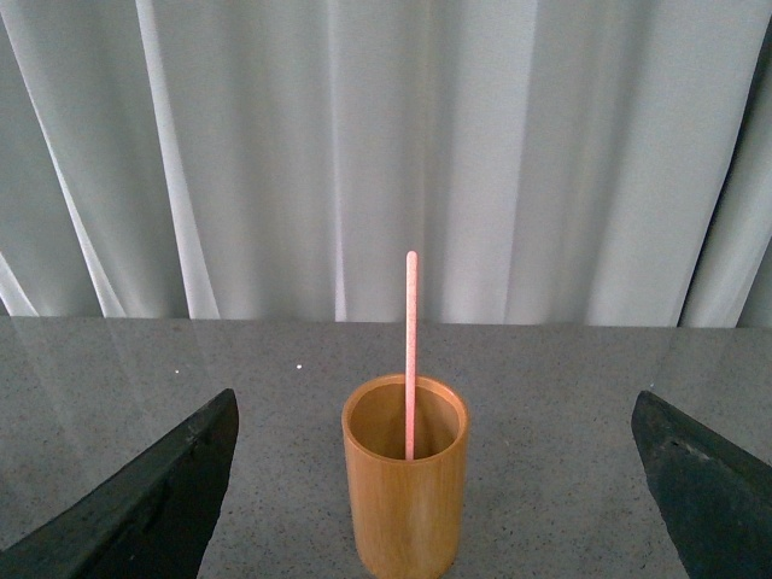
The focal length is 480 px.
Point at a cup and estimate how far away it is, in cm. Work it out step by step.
Position in the image: (405, 501)
Endpoints: (348, 476), (463, 476)
Span in the image = 463 - 348 = 115 px
Physical span ≈ 7.5 cm
Distance from the camera = focal length * physical span / span in the image = 480 * 7.5 / 115 = 31.3 cm
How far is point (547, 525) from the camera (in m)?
0.39
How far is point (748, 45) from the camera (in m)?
0.46
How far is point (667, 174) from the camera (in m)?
0.54
